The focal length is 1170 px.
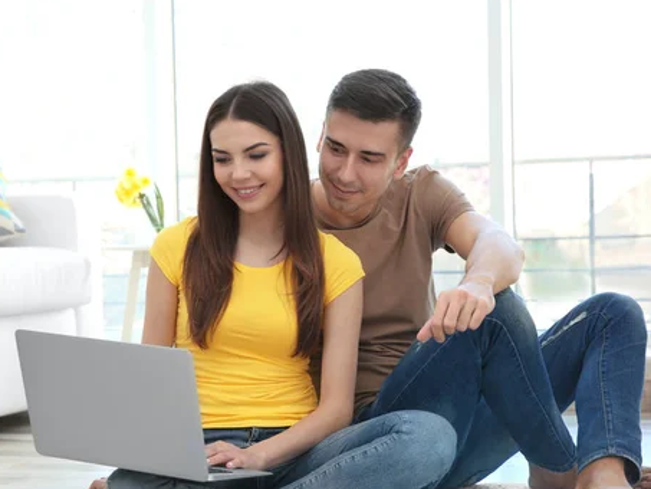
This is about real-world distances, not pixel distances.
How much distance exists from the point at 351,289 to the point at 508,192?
242 cm

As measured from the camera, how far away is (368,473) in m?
1.85

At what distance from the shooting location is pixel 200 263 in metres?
2.00

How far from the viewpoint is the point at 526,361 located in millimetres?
1957

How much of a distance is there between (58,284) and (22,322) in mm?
167

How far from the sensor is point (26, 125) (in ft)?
17.4

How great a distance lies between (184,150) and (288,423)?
3165 mm

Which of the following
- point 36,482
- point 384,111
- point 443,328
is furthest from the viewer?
point 36,482

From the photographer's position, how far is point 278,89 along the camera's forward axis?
2.03 m

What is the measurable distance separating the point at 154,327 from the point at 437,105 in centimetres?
276

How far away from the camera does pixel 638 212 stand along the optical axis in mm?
4517

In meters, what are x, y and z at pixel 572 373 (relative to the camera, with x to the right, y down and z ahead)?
(0.45, 0.24, 2.15)

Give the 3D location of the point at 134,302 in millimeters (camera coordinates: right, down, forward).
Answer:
(-704, 214, 4285)

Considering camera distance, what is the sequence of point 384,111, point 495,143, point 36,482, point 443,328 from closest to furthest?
point 443,328 < point 384,111 < point 36,482 < point 495,143

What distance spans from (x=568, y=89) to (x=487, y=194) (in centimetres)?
54

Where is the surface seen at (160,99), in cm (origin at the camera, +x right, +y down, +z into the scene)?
(-70, -61, 493)

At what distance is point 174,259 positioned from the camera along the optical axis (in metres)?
2.04

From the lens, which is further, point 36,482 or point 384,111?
point 36,482

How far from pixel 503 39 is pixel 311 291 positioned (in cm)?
257

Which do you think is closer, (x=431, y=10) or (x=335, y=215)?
(x=335, y=215)

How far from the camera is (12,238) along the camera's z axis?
3856 mm

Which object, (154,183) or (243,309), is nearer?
(243,309)

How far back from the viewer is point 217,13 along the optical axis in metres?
4.99
